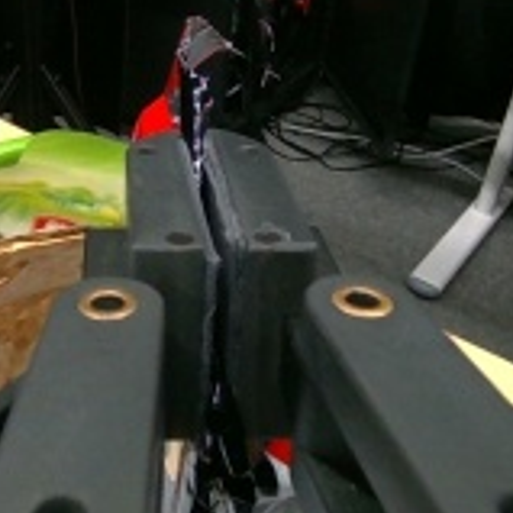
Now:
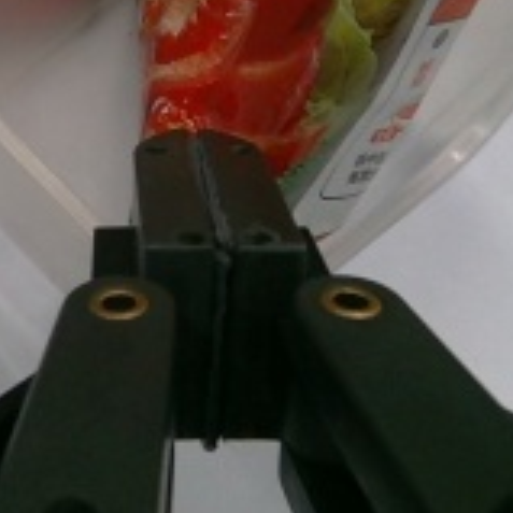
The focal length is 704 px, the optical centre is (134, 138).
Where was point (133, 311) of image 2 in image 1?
on the gripper
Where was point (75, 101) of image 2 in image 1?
out of view
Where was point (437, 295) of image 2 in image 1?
out of view
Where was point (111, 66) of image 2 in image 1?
out of view
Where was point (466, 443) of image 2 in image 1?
on the gripper
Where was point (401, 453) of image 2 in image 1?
on the gripper
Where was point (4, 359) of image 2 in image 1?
out of view
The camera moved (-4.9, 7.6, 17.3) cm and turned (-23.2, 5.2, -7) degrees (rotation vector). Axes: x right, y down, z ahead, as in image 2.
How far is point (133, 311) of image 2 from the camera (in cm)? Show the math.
Same point in image 1: it moves with the camera, so can't triangulate
Depth by eye ≈ 6.8 cm
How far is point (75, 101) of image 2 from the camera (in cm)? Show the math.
Same point in image 1: out of view, so can't triangulate
Depth by eye ≈ 19.0 cm
